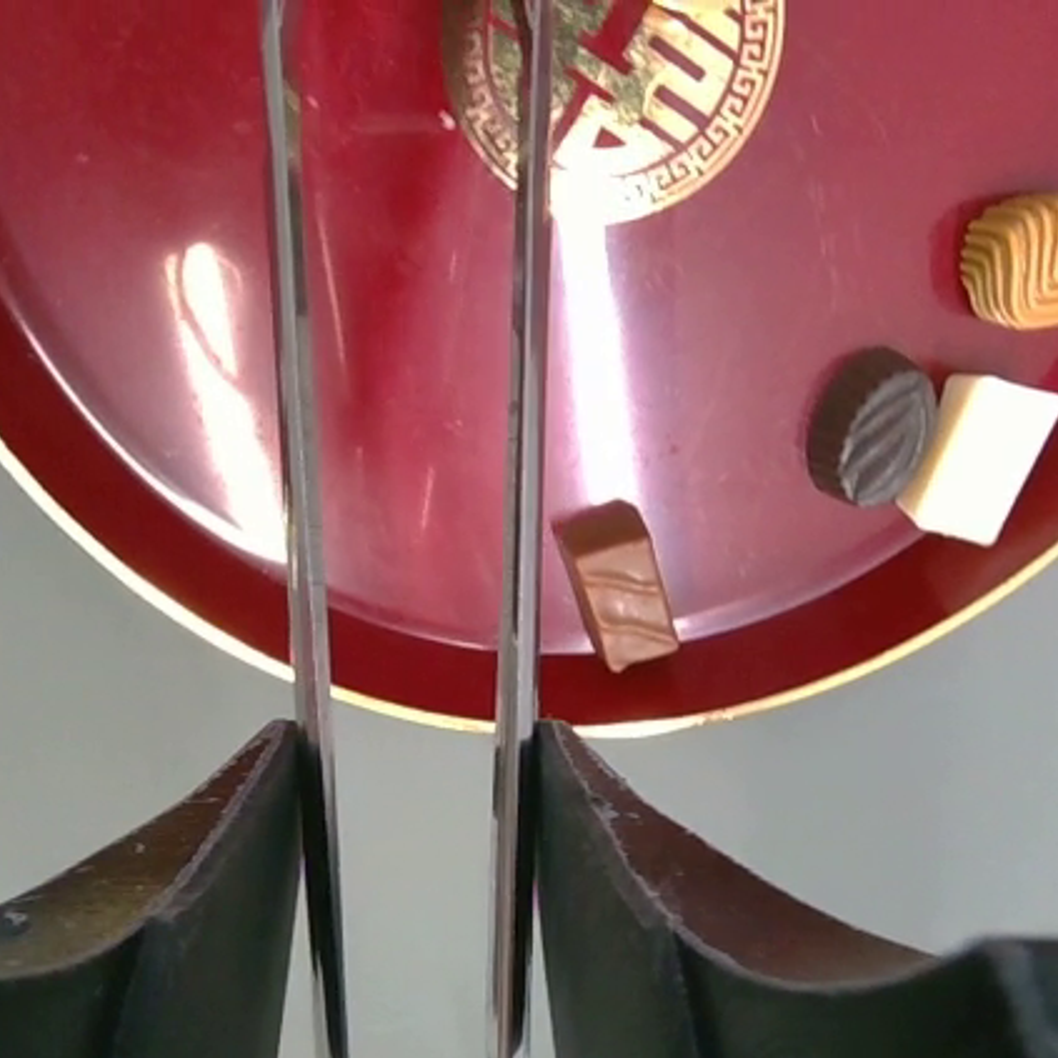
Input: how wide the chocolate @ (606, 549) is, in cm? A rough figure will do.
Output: 2 centimetres.
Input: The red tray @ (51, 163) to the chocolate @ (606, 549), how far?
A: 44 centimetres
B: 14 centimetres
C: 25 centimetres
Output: B
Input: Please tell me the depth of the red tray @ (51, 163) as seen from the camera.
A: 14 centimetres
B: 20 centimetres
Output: B
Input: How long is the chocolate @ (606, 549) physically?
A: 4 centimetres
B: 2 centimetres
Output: A
